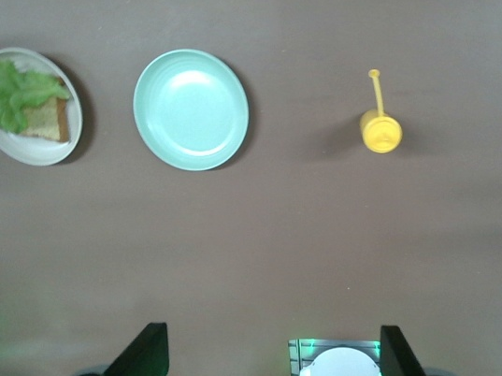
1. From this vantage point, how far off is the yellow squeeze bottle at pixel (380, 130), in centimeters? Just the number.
45.5
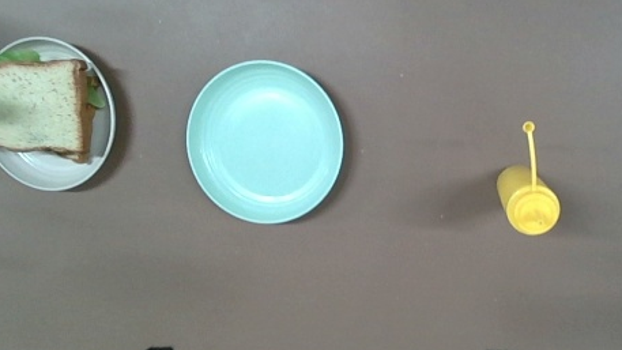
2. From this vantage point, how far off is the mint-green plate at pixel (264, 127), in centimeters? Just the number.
65.7
